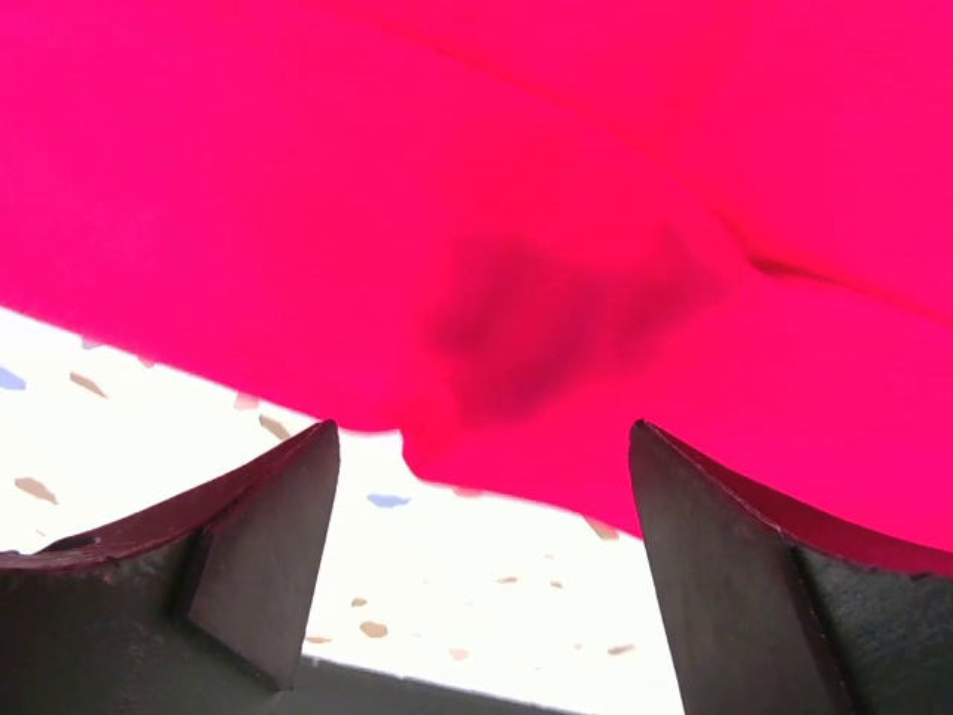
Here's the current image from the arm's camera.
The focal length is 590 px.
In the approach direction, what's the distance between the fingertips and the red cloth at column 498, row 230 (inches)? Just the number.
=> 1.6
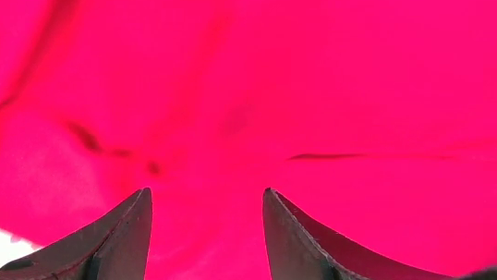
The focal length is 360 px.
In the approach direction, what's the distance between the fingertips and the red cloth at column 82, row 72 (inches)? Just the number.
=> 3.5
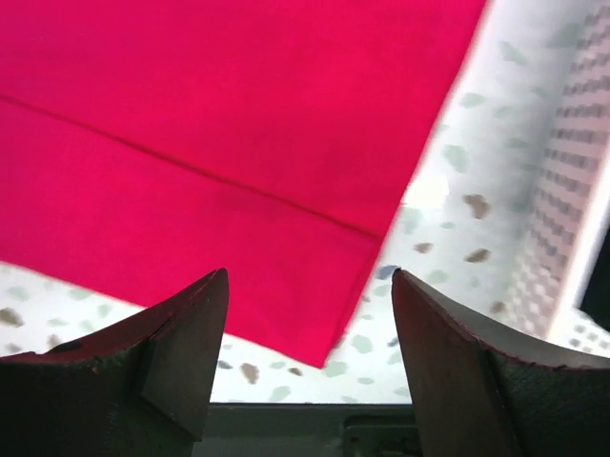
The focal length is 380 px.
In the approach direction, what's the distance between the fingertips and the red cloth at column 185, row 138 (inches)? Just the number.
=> 4.3
